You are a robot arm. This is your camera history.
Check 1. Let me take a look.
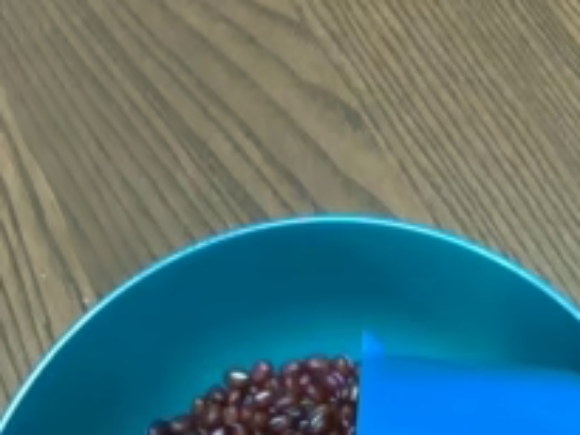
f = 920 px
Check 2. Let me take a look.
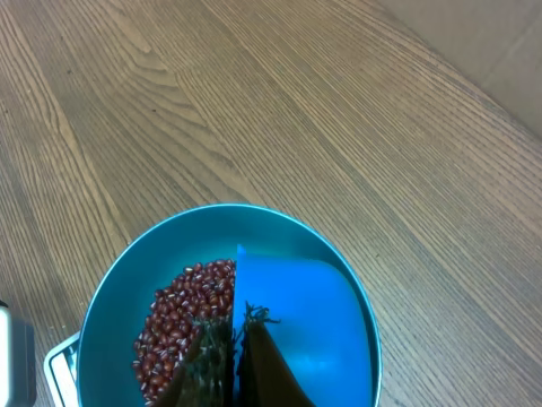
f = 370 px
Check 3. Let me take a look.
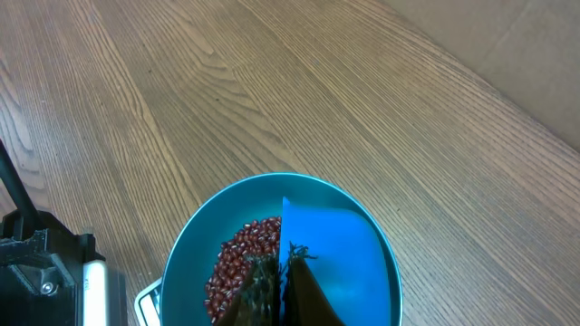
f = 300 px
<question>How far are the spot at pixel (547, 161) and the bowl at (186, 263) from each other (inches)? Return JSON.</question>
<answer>{"estimate_in": 15}</answer>
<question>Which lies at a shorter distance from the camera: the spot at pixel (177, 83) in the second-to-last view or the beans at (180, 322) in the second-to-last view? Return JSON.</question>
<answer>{"estimate": "beans at (180, 322) in the second-to-last view"}</answer>
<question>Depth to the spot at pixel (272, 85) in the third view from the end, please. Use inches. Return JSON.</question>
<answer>{"estimate_in": 15}</answer>
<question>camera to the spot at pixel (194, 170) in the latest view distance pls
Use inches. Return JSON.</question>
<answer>{"estimate_in": 14}</answer>
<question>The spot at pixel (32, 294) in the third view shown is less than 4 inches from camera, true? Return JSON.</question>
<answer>{"estimate": false}</answer>
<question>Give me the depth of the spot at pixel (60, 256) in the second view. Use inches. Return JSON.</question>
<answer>{"estimate_in": 13}</answer>
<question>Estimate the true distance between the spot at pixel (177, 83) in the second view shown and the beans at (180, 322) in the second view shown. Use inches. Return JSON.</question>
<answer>{"estimate_in": 11}</answer>
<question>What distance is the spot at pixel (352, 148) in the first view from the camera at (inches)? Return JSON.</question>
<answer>{"estimate_in": 14}</answer>
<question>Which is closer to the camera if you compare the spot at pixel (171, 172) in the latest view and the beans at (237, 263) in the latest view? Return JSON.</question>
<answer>{"estimate": "beans at (237, 263) in the latest view"}</answer>
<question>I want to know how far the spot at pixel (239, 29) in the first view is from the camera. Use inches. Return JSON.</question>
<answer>{"estimate_in": 15}</answer>
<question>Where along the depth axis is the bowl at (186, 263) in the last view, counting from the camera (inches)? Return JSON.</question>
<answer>{"estimate_in": 9}</answer>
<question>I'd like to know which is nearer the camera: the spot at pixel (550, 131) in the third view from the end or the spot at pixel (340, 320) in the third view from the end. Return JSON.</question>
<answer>{"estimate": "spot at pixel (340, 320) in the third view from the end"}</answer>
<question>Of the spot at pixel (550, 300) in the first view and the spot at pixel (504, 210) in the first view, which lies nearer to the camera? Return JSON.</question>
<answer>{"estimate": "spot at pixel (550, 300) in the first view"}</answer>
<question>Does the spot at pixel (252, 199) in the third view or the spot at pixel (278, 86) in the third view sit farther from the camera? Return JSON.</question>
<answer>{"estimate": "spot at pixel (278, 86) in the third view"}</answer>
